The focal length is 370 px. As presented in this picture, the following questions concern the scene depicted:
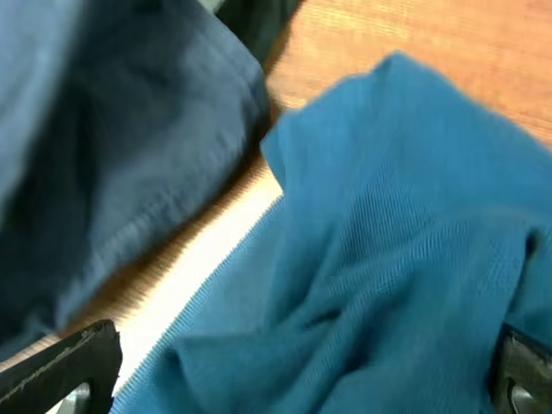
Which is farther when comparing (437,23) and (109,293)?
(437,23)

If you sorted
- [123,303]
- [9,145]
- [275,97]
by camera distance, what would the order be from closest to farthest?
[9,145] < [123,303] < [275,97]

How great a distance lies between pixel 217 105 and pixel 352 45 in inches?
3.81

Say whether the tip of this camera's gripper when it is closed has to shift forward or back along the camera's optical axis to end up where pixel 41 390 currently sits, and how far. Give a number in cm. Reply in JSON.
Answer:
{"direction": "back", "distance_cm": 2.4}

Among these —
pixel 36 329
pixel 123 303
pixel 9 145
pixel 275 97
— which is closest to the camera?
pixel 9 145

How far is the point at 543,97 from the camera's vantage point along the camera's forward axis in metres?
0.20

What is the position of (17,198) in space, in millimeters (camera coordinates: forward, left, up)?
(146, 96, 3)

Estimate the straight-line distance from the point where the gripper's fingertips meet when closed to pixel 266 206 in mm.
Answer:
111

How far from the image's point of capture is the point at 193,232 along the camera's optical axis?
0.20m

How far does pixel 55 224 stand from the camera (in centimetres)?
16.7

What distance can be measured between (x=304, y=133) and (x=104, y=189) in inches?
3.65

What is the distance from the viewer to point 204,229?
20.0 cm

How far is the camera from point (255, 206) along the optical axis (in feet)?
0.66

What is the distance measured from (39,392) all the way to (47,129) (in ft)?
0.36

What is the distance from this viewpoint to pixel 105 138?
175 mm

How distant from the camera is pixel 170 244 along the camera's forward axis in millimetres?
200

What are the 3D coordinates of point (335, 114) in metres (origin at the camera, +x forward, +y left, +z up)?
(0.159, -0.026, 0.040)

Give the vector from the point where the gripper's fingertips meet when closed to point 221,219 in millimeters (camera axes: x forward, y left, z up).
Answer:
(106, 35, 27)

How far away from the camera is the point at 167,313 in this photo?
0.19 meters

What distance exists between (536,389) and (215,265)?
149 millimetres

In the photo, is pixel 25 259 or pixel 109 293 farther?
pixel 109 293

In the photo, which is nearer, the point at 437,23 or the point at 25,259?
the point at 25,259

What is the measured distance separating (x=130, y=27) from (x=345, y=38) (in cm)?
12.2

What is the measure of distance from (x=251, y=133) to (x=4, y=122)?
0.330 ft

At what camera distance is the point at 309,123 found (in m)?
0.16

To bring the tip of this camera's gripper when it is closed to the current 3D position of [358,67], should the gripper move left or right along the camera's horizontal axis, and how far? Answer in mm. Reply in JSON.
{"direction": "right", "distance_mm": 43}

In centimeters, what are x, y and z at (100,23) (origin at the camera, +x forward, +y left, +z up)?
(16.4, 7.4, 7.8)
